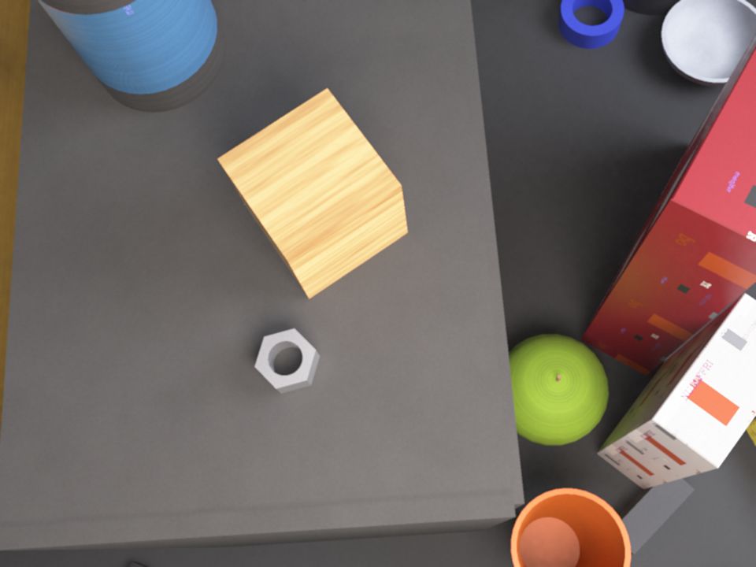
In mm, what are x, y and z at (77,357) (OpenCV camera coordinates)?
(-111, 27, 319)

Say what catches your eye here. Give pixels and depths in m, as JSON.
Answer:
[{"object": "nut", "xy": [277, 346], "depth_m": 0.306}]

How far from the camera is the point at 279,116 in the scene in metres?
0.341

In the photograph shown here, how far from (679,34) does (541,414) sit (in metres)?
0.345

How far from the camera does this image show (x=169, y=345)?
317 mm

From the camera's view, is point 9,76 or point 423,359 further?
point 9,76

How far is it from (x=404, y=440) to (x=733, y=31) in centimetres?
54.3

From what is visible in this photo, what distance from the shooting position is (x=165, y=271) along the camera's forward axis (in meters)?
0.326

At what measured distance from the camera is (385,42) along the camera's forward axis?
347mm

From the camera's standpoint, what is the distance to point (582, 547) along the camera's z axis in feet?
1.910

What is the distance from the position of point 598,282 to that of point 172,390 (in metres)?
0.414

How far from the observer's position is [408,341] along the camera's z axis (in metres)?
0.311

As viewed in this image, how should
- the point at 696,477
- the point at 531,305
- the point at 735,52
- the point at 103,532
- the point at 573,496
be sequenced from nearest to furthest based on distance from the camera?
the point at 103,532 < the point at 573,496 < the point at 696,477 < the point at 531,305 < the point at 735,52

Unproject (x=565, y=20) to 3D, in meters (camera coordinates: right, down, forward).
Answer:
(0.151, -0.212, 0.692)

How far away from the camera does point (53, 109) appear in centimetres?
35.0

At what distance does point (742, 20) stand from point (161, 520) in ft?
1.988

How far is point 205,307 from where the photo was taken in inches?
12.62

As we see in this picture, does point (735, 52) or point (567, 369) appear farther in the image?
point (735, 52)
